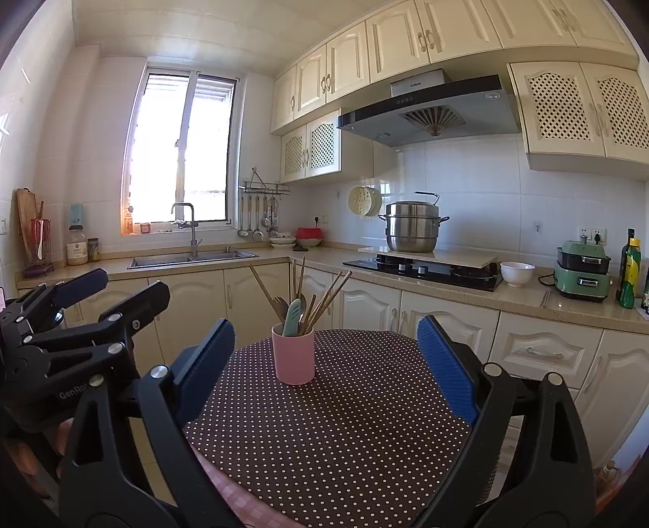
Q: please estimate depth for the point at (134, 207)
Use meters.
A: About 1.392 m.
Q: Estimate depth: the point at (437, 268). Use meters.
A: About 1.016 m.
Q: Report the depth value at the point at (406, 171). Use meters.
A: About 1.491 m.
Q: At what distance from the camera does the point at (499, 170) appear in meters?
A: About 1.031 m.
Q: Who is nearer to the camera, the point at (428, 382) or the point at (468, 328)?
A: The point at (428, 382).
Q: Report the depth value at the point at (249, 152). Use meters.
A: About 1.857 m.
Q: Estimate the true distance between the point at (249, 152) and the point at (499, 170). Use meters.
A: About 1.778 m.
